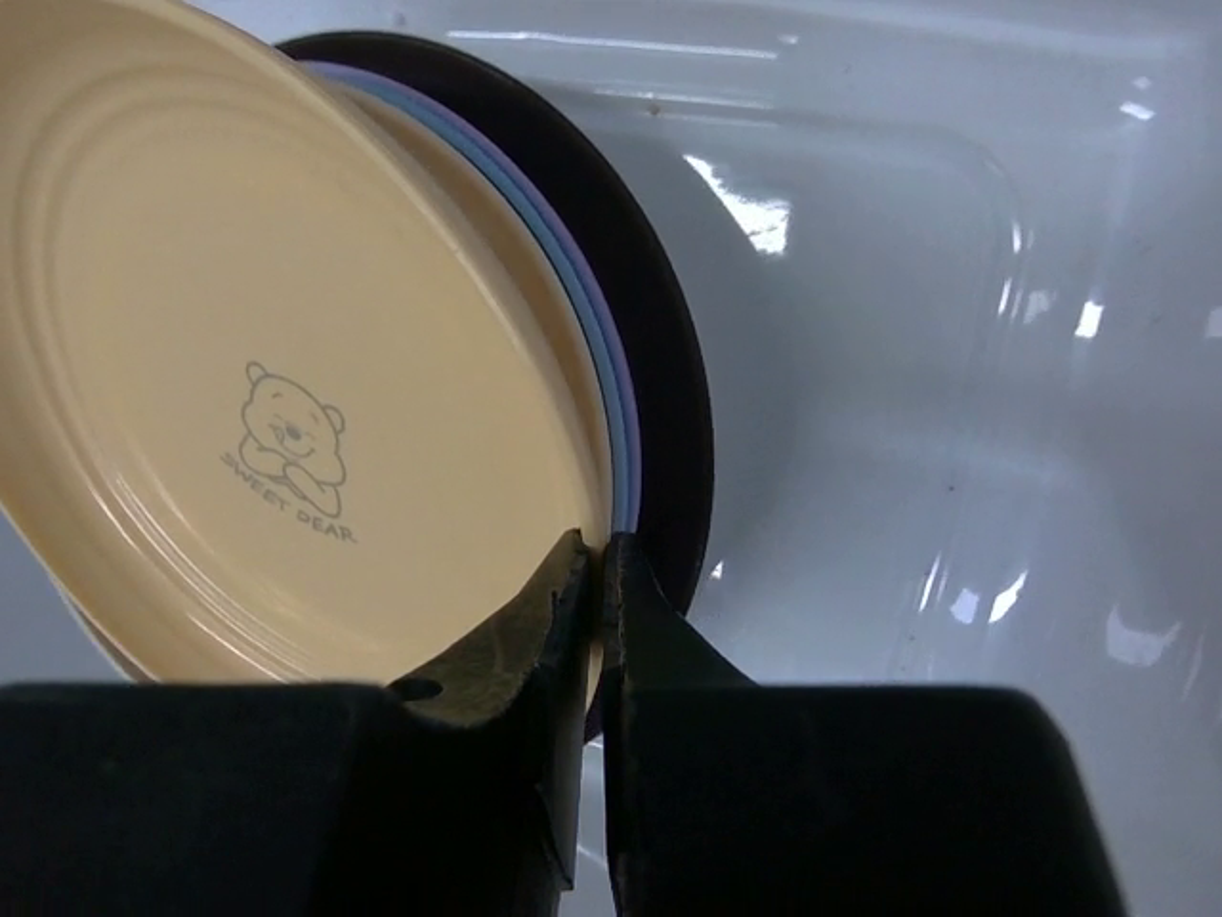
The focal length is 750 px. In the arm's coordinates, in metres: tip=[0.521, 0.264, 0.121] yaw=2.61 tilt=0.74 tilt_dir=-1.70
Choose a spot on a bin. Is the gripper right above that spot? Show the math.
Bin: at (917, 383)
Where the gripper would land: (653, 505)
Offset right in the image ≈ 0.058 m
Offset up in the image ≈ 0.025 m
Image right, in the arm's axes = (cos(yaw), sin(yaw)) = (cos(2.61), sin(2.61)) = (-0.862, 0.507)
Image up, in the arm's axes = (-sin(yaw), cos(yaw)) = (-0.507, -0.862)
Move = offset right × image right + offset up × image up = 0.058 × (-0.862, 0.507) + 0.025 × (-0.507, -0.862) = (-0.063, 0.008) m
Target = tip + move = (0.521, 0.264) + (-0.063, 0.008) = (0.458, 0.272) m
Length of the move = √((-0.063)² + 0.008²) = 0.064 m
Lined up (within 0.02 m)? 0.064 ≥ 0.02, so no
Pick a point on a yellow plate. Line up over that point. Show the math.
Yellow plate: at (289, 344)
Where the gripper would land: (653, 505)
Offset right in the image ≈ -0.079 m
Offset up in the image ≈ 0.039 m
Image right, in the arm's axes = (cos(yaw), sin(yaw)) = (cos(2.61), sin(2.61)) = (-0.862, 0.507)
Image up, in the arm's axes = (-sin(yaw), cos(yaw)) = (-0.507, -0.862)
Move = offset right × image right + offset up × image up = -0.079 × (-0.862, 0.507) + 0.039 × (-0.507, -0.862) = (0.048, -0.074) m
Target = tip + move = (0.521, 0.264) + (0.048, -0.074) = (0.569, 0.190) m
Length of the move = √(0.048² + (-0.074)²) = 0.088 m
Lined up before moving (within 0.02 m)? 0.088 ≥ 0.02, so no
